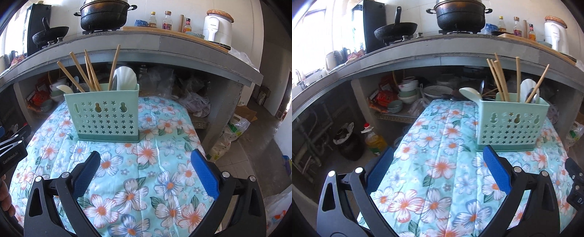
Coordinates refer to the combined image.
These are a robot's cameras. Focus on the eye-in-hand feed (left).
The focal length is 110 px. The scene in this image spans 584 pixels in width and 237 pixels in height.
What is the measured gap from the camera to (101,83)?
62.1 cm

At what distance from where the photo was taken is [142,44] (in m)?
0.298

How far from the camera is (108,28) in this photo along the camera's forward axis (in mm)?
435

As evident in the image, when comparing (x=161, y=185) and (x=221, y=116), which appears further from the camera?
(x=221, y=116)

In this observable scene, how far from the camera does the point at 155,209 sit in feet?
0.531

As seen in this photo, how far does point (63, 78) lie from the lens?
2.611ft

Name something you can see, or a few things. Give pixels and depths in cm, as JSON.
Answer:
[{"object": "counter", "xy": [146, 43], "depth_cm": 29.6}, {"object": "floral turquoise tablecloth", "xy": [146, 163], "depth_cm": 24.3}, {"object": "table", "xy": [164, 163], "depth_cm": 24.7}, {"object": "utensil holder", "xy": [104, 119], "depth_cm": 25.3}, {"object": "white spoon", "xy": [125, 77], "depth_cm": 24.5}]

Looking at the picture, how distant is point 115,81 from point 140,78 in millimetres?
372

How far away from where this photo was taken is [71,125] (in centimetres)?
31.6

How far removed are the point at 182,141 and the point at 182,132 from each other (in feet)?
0.124

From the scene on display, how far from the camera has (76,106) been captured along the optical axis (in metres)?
0.229

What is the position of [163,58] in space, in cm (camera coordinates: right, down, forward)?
(6.9, -22.6, 36.1)

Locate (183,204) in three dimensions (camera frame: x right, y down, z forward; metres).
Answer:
(0.080, 0.171, 0.171)

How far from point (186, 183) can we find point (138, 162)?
11.9cm

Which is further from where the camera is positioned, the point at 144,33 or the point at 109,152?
the point at 144,33

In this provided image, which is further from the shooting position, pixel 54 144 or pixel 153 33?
pixel 153 33

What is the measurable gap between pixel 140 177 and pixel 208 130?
0.570m

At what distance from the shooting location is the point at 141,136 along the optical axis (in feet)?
1.007
